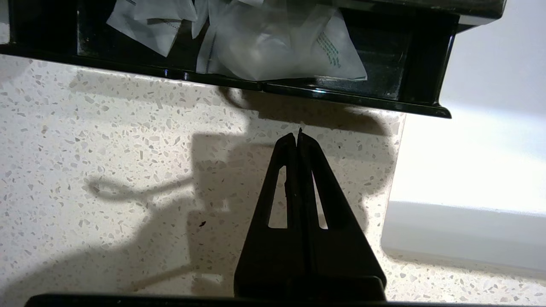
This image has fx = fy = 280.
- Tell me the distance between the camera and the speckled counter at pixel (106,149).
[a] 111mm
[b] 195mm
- [b]
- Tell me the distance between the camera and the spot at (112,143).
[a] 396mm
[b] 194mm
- [b]
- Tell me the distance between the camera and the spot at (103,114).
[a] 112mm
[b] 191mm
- [b]
